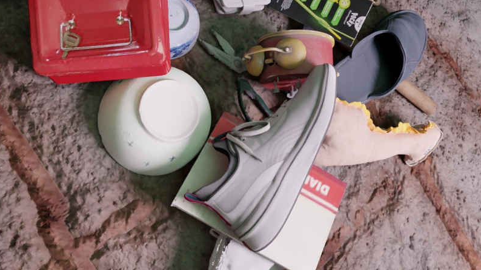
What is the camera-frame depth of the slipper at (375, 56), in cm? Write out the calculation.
Edges: (337, 97), (422, 19)
Real size parallel to the image plane ≈ 19.5 cm
Apparent size = √((422 - 337)² + (97 - 19)²) = 115 px
Focal length ≈ 560 px
Depth = focal length · real size / apparent size = 560 · 19.5 / 115 = 95.0 cm
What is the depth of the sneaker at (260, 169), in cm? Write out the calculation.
Edges: (327, 63), (235, 237)
Real size parallel to the image plane ≈ 25.7 cm
Apparent size = √((327 - 235)² + (237 - 63)²) = 197 px
Depth = focal length · real size / apparent size = 560 · 25.7 / 197 = 73.1 cm
